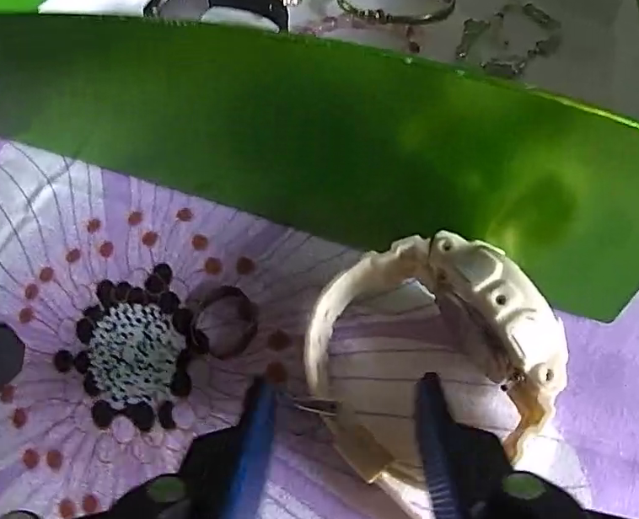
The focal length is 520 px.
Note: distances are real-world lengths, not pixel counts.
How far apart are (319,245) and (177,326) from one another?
52 mm

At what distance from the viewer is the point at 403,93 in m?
0.108

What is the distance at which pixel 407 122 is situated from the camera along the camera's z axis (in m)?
0.114

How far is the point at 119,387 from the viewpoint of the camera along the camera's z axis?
14.2cm

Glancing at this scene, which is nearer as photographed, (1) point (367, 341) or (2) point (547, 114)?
(2) point (547, 114)

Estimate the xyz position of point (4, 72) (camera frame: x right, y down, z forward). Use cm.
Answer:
(-12.2, -7.1, 16.4)

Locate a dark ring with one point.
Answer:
(227, 332)

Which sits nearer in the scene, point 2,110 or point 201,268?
point 201,268

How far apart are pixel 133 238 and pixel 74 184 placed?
0.143ft

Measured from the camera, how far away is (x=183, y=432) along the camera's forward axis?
13.4cm

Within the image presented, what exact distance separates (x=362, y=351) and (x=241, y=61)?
0.085 meters

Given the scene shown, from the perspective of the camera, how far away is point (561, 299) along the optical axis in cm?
14.3

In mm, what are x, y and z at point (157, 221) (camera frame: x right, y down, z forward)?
(-57, -13, 175)

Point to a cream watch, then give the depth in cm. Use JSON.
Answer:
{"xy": [440, 343], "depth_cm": 14.6}

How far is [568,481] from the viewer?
0.391 ft

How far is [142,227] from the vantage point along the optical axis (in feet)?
0.573

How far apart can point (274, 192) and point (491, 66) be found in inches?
4.97

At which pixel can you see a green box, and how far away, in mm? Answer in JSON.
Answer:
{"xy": [322, 124], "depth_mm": 126}

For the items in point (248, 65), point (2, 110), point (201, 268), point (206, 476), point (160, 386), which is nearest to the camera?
point (206, 476)

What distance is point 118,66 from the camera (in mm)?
137
